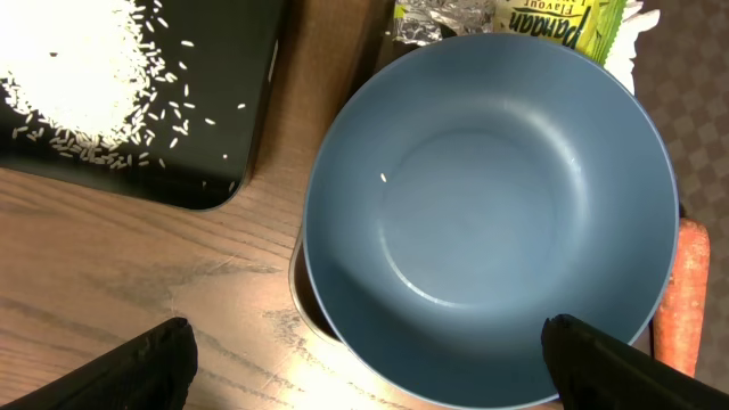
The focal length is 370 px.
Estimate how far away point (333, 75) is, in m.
0.236
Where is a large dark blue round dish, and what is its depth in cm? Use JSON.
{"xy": [492, 211], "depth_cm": 24.2}
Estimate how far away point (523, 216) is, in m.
0.242
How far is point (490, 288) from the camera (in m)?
0.244
